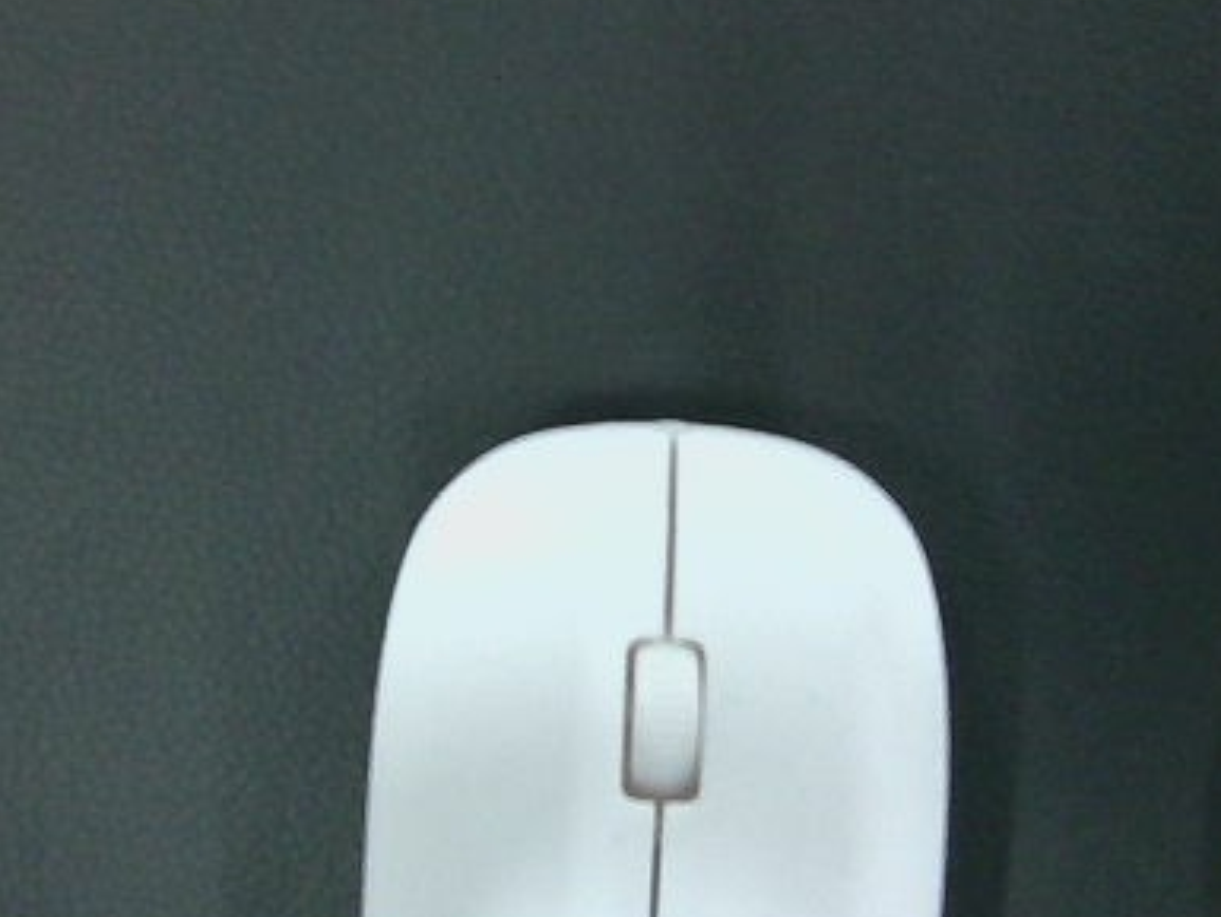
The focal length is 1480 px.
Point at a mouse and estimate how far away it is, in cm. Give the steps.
Location: (654, 858)
Opposite edges: (366, 845), (946, 845)
Span in pixels = 946 - 366 = 580 px
Physical span: about 5.8 cm
Distance from the camera = focal length * physical span / span in pixels = 1480 * 5.8 / 580 = 14.8 cm
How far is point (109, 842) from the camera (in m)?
0.171
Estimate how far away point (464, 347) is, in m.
0.158
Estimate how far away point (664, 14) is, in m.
0.150
